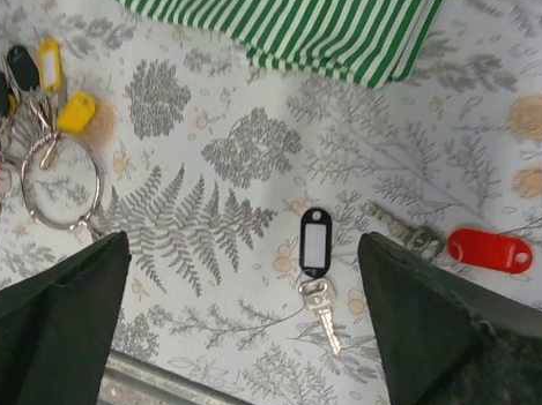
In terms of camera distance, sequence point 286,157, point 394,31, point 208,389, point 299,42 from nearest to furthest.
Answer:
point 394,31 < point 299,42 < point 286,157 < point 208,389

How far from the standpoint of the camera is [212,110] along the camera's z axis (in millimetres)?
338

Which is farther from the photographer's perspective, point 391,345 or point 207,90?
point 207,90

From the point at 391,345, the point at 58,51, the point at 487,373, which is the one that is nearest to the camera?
the point at 487,373

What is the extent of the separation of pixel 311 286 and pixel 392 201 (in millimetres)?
81

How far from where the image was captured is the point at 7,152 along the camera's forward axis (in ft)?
1.301

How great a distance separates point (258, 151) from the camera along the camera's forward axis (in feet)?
1.080

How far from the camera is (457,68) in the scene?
29.0 centimetres

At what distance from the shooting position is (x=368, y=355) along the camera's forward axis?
1.031 feet

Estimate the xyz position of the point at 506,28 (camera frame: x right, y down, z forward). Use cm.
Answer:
(14.6, -10.8, 28.1)

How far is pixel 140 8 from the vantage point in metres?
0.331

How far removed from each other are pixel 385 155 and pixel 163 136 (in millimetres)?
168

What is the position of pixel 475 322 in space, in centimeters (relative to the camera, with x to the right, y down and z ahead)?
(3.4, 2.0, 7.8)

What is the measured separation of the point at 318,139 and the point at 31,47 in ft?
0.888

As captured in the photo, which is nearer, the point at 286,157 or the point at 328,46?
the point at 328,46

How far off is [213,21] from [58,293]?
26.4cm

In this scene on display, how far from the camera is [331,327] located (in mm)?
319

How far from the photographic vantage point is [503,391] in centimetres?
6.8

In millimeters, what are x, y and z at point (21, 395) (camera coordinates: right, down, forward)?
(-43, 33, 76)

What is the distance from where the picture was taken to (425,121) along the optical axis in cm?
29.6

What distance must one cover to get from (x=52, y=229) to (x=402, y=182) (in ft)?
0.956

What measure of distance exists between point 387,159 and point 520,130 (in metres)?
0.080

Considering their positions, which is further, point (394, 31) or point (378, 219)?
point (378, 219)
